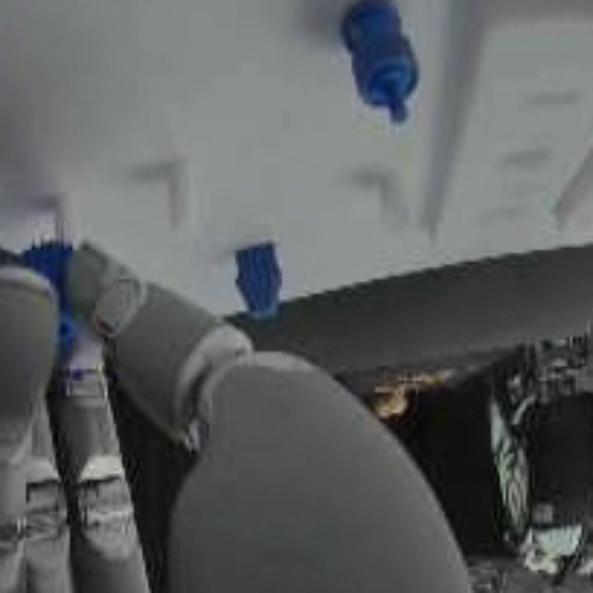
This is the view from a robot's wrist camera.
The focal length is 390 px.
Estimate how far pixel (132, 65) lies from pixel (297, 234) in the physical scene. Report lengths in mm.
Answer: 104 mm
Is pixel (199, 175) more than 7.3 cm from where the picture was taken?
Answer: Yes
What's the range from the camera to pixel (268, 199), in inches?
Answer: 5.7 in
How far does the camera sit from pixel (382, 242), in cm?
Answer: 19.7 cm
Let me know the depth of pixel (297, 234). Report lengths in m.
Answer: 0.176 m
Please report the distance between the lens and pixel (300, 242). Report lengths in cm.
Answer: 18.4 cm
